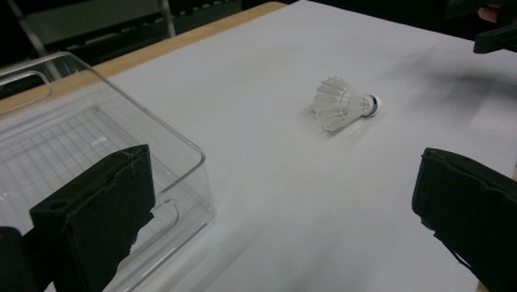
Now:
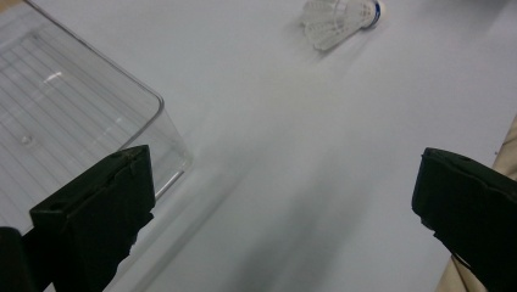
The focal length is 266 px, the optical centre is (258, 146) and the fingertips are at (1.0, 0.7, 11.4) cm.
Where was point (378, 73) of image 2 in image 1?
[379, 152]
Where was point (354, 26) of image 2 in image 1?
[356, 114]
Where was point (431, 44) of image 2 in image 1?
[423, 130]
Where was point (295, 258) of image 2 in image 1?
out of view
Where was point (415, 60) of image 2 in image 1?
[410, 142]
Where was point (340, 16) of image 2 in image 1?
[345, 106]
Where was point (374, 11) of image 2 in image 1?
[372, 103]
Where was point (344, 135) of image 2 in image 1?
[350, 202]
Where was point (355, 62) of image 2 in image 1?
[358, 142]
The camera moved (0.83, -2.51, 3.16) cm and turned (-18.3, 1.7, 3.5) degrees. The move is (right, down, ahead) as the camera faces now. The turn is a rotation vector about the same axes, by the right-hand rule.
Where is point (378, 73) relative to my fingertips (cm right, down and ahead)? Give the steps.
Same point in image 1: (379, 152)
Lens distortion: small, but the point shifts too little to triangulate reliably
Estimated depth ≈ 25.4 cm
Right of the camera = (x - centre x) * depth / focal length = (378 - 258) * 25.4 / 266 = 11.5 cm
Down from the camera = (y - centre y) * depth / focal length = (73 - 146) * 25.4 / 266 = -7.0 cm
From the fingertips = (right, down, depth) - fingertips = (11.5, -7.0, 25.4) - (1.0, 0.7, 11.4) = (10.5, -7.7, 14.0) cm
Between the fingers? no
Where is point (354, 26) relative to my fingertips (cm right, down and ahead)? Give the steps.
Same point in image 1: (356, 114)
Lens distortion: small, but the point shifts too little to triangulate reliably
Estimated depth ≈ 26.4 cm
Right of the camera ≈ 9.6 cm
Down from the camera ≈ -12.1 cm
From the fingertips = (right, down, depth) - fingertips = (9.6, -12.1, 26.4) - (1.0, 0.7, 11.4) = (8.6, -12.8, 15.0) cm
Between the fingers? no
